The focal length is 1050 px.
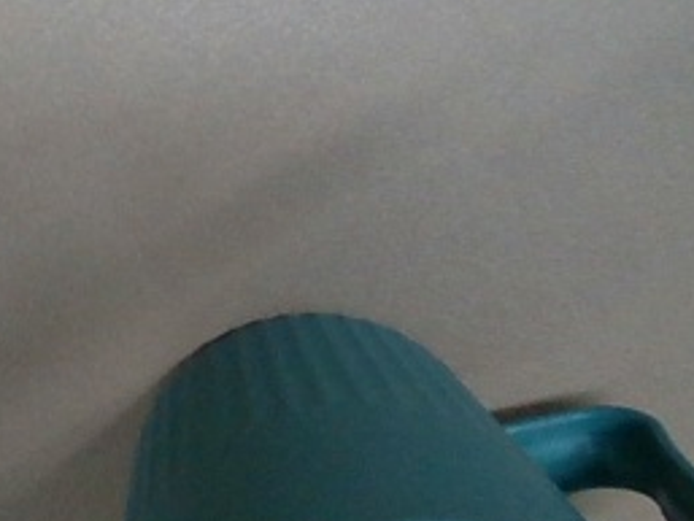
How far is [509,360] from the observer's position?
22.8cm

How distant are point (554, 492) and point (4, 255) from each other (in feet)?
0.373

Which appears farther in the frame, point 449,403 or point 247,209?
point 247,209

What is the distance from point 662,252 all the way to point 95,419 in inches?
4.82

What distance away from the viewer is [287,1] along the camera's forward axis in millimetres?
203

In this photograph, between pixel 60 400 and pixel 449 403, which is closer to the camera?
pixel 449 403

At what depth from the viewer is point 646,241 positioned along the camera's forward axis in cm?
22.7

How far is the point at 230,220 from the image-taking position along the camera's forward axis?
8.30 inches

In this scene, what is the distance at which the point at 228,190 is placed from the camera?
0.687ft

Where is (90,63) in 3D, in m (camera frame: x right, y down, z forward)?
(-0.050, -0.039, 0.199)

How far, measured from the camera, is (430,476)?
14.3 cm

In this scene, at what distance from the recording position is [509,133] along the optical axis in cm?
21.7

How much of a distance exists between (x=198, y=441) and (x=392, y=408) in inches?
1.23

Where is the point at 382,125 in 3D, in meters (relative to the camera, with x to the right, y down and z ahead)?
(0.006, -0.027, 0.212)

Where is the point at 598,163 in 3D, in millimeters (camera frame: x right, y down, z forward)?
(49, -20, 221)

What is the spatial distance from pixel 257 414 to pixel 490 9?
0.311ft

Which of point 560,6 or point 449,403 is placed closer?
point 449,403

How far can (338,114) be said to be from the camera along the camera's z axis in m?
0.210

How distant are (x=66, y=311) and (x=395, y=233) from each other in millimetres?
69

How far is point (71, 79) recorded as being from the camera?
199 millimetres
